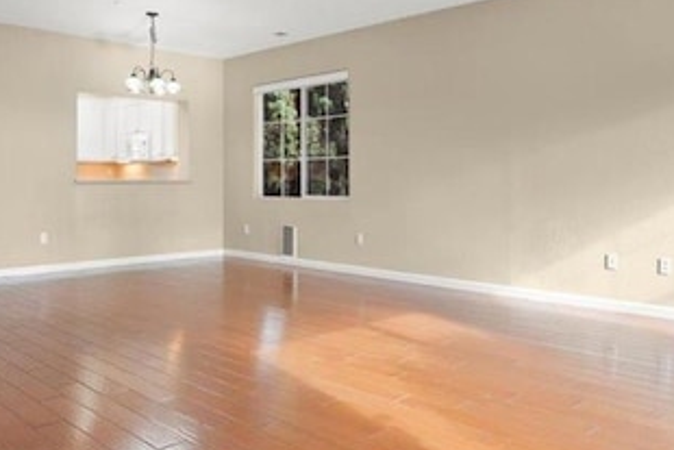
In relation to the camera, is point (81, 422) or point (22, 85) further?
point (22, 85)

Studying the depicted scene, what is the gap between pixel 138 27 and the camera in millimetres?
6990

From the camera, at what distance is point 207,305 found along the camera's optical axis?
547 centimetres

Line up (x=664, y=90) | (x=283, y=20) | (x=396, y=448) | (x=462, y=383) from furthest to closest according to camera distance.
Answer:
(x=283, y=20) → (x=664, y=90) → (x=462, y=383) → (x=396, y=448)

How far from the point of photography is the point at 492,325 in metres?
4.64

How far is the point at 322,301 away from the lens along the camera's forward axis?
560 centimetres

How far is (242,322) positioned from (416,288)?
6.79 feet

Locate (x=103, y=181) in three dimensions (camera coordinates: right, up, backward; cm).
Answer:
(-280, 55, -772)

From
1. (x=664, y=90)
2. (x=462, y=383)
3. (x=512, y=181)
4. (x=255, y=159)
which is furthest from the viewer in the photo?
(x=255, y=159)

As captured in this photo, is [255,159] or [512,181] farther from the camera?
[255,159]

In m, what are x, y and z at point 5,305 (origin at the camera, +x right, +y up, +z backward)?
(-2.80, -0.66, -5.56)

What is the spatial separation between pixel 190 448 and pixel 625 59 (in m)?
4.21

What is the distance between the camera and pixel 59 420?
9.58 ft

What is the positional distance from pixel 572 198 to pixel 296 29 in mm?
3649

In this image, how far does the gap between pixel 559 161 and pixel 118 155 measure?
5.96 m

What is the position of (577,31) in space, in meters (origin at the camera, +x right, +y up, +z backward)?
(2.03, 1.63, -5.04)

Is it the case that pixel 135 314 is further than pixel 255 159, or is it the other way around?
pixel 255 159

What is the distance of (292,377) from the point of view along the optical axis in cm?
348

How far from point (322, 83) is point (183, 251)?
9.75 ft

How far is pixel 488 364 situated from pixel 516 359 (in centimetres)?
20

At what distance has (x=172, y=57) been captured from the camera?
27.2ft

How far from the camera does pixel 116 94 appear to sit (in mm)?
7851

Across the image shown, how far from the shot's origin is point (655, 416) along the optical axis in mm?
2866
